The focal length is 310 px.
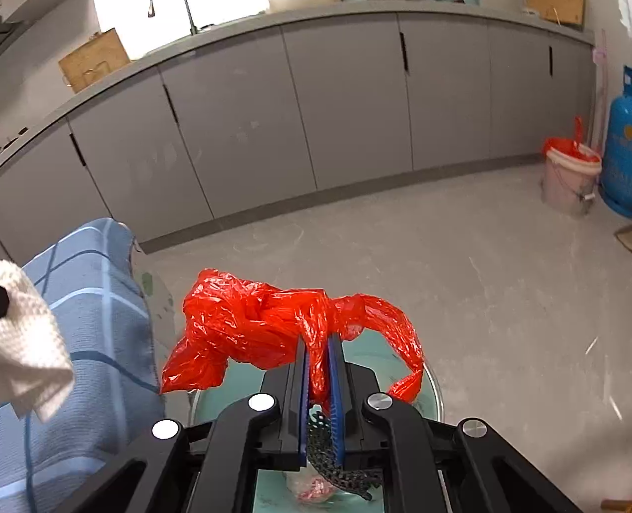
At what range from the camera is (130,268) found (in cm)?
44.9

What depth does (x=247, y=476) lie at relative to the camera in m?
0.050

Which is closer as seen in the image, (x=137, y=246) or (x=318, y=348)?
(x=318, y=348)

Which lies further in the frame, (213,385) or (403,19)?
(403,19)

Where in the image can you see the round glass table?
(428, 388)

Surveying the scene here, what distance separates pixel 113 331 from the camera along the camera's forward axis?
0.807 ft

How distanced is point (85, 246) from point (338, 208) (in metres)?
0.969

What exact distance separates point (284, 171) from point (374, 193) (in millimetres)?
383

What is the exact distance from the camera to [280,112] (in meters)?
0.974

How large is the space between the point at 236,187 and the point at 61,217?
833mm

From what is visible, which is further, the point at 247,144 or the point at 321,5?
the point at 247,144

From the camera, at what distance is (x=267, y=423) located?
7.0 cm

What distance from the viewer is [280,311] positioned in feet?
0.437

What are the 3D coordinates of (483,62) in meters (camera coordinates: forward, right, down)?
(0.915, 0.666, -0.779)

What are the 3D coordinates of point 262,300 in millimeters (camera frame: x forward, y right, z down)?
(142, -25, 20)

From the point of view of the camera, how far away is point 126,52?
995 mm

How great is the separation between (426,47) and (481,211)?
0.650 metres

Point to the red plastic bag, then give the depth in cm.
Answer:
(253,324), 13.4 cm

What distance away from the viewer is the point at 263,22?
0.761m
